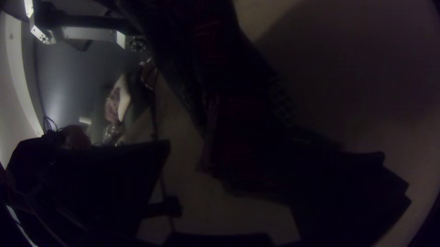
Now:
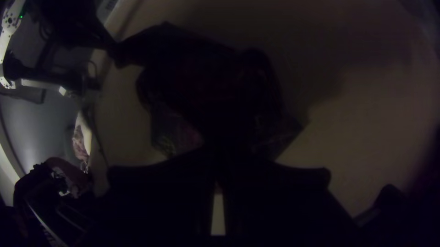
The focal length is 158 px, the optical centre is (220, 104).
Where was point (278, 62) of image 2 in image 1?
out of view
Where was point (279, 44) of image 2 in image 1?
out of view
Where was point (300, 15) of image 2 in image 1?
out of view
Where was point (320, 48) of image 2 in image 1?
out of view
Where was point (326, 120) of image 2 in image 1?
out of view
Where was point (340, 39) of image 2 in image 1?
out of view
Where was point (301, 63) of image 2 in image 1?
out of view
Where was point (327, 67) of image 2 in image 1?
out of view
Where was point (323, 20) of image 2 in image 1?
out of view
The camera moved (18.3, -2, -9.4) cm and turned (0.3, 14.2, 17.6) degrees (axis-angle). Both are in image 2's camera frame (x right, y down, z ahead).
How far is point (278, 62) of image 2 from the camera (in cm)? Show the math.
Match in image 1: out of view, so can't triangulate
Depth ≈ 17.7 cm
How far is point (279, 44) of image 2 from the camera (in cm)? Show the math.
Match in image 1: out of view, so can't triangulate
Depth ≈ 17.7 cm
